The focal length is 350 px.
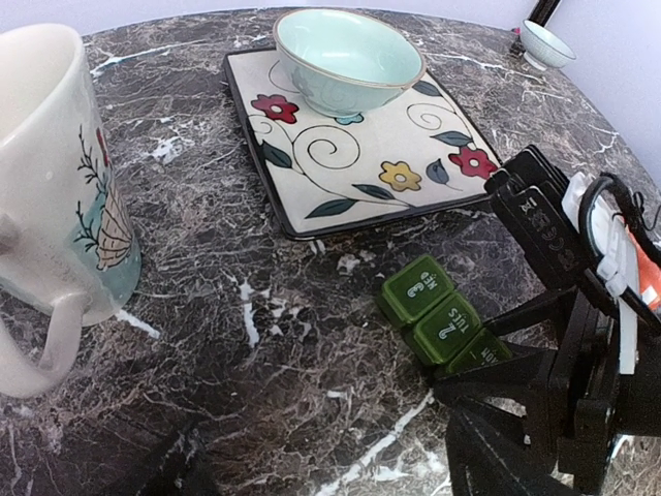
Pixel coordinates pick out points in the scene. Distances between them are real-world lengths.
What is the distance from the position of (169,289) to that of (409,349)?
0.481ft

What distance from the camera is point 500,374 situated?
0.138 m

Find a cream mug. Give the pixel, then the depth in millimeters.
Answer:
(53, 186), 89 millimeters

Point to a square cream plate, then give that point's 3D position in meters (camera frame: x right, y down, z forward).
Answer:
[360, 156], at (0.030, -0.070, 0.261)

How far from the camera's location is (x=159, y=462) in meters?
0.068

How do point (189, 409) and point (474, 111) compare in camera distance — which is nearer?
point (189, 409)

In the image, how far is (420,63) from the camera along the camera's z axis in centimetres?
24.2

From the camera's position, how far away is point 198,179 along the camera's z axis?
235 millimetres

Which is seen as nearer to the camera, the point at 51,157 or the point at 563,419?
the point at 51,157

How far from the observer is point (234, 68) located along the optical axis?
0.277 metres

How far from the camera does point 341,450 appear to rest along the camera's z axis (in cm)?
16.9

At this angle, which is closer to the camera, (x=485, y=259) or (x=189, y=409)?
(x=189, y=409)

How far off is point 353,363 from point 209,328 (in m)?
0.084

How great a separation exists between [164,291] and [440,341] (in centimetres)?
16.0

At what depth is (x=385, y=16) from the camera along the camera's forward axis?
0.439 meters

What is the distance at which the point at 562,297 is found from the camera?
0.499 feet

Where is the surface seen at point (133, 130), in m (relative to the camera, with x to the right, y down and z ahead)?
(-0.151, -0.095, 0.247)

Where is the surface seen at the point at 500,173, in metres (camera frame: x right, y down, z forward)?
(0.064, -0.028, 0.115)

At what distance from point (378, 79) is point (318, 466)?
28.1 cm
